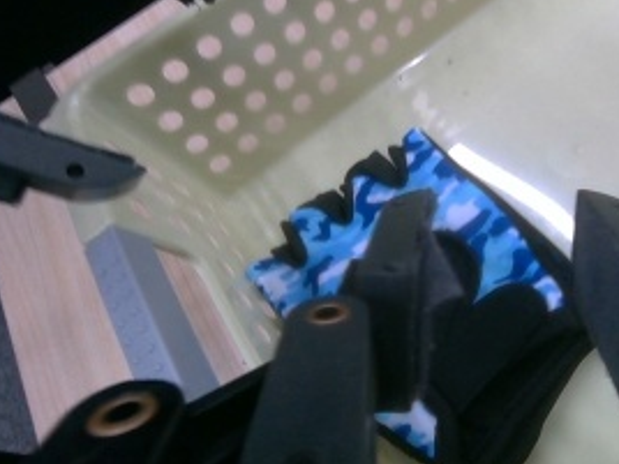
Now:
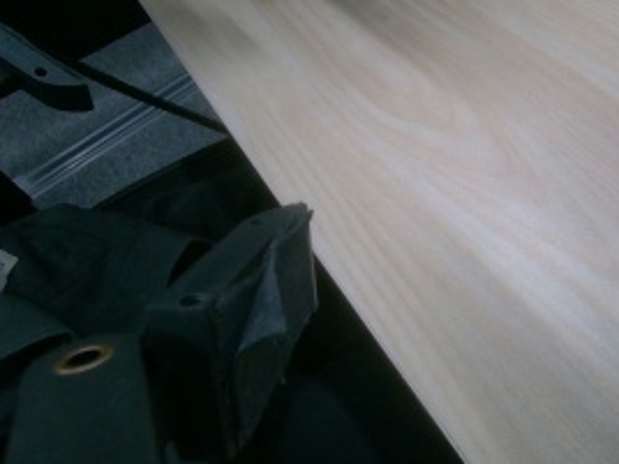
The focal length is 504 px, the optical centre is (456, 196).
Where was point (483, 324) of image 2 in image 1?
out of view
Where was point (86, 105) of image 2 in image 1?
moved
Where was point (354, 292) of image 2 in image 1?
out of view
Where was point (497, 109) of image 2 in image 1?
out of view
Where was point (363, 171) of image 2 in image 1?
out of view
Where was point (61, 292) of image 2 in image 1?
out of view
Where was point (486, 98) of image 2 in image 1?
out of view
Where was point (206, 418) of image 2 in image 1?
on the gripper
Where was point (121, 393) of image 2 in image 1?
on the gripper
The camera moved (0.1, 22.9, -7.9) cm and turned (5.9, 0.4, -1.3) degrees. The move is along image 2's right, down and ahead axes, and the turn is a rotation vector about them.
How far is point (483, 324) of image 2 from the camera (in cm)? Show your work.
In image 1: out of view, so can't triangulate
Estimated depth: about 13.8 cm
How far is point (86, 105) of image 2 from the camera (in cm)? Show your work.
In image 1: it moved, so can't triangulate
Estimated depth: about 17.3 cm
